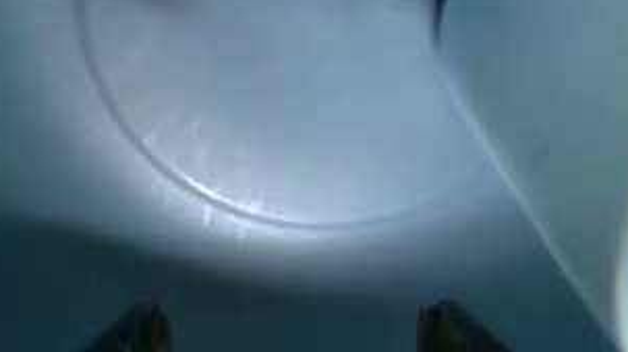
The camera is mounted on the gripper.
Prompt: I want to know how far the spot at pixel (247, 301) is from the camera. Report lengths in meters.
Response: 0.165 meters

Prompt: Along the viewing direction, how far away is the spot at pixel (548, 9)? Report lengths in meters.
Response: 0.096 meters

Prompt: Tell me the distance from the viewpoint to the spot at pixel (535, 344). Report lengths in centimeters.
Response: 16.5 centimeters

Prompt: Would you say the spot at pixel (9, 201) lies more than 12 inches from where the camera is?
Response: no

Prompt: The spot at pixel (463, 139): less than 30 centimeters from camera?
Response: yes

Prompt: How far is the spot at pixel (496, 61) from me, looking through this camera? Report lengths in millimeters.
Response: 110 millimeters

